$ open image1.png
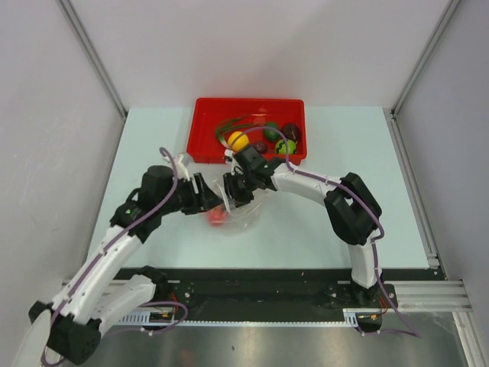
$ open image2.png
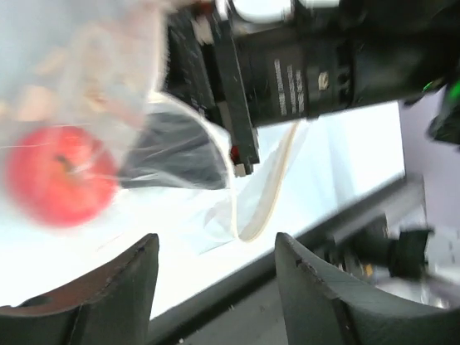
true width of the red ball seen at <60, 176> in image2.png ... 81 mm
